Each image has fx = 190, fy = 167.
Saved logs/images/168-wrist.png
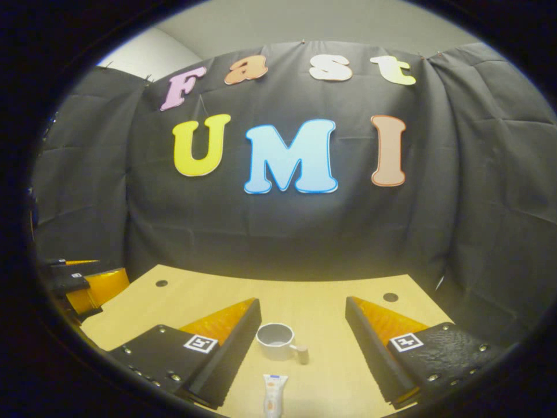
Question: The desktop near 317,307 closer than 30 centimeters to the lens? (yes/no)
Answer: no

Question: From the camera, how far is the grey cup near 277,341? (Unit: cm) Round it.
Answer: 36

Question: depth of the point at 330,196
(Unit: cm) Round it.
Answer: 69

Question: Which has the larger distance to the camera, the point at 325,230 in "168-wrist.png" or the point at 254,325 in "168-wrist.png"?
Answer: point at 325,230 in "168-wrist.png"

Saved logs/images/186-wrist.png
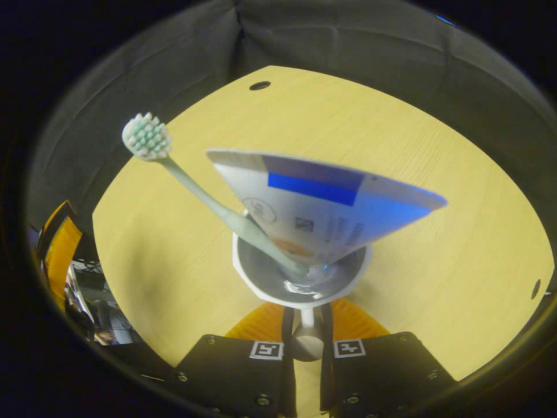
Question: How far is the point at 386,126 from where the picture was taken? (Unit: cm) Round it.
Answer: 27

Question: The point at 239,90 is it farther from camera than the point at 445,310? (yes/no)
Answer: yes

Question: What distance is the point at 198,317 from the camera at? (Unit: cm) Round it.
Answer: 22

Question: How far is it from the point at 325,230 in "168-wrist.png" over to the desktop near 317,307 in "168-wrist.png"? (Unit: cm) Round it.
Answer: 34

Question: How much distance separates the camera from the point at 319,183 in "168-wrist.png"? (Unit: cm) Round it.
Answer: 70

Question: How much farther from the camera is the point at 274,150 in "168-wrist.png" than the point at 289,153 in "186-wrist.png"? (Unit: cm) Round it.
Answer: 42

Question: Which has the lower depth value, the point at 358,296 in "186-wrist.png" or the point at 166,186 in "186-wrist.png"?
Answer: point at 358,296 in "186-wrist.png"

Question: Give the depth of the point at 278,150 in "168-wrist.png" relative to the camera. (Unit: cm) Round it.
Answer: 71

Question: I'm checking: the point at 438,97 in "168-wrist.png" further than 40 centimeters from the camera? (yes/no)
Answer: yes

